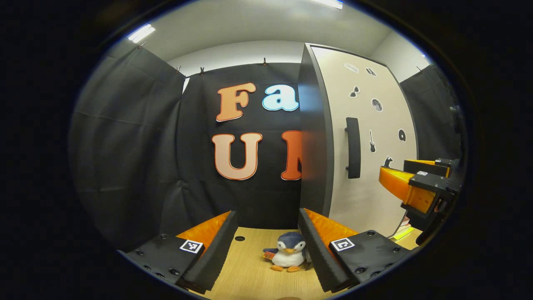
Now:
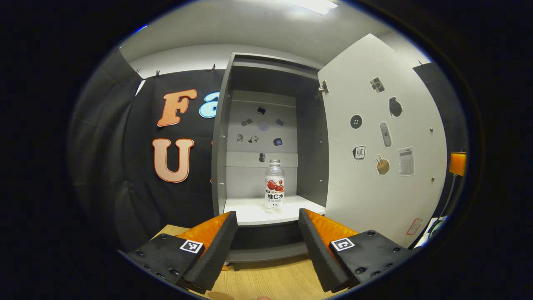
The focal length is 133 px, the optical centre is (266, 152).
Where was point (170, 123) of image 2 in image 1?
[232, 118]
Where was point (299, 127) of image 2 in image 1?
hidden
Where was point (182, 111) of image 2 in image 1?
[243, 104]
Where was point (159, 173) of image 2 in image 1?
[220, 171]
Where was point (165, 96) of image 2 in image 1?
[219, 91]
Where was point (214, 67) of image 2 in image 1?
[265, 61]
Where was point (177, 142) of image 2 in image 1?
[242, 137]
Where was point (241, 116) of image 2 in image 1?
hidden
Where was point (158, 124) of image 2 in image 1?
[217, 119]
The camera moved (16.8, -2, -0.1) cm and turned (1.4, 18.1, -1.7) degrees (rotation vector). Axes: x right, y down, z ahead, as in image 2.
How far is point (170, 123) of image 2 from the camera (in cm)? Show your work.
In image 1: (232, 118)
Lens distortion: too large to triangulate
Estimated depth ≈ 65.7 cm
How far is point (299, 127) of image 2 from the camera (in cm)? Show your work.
In image 1: hidden, so can't triangulate
Estimated depth ≈ 66.6 cm
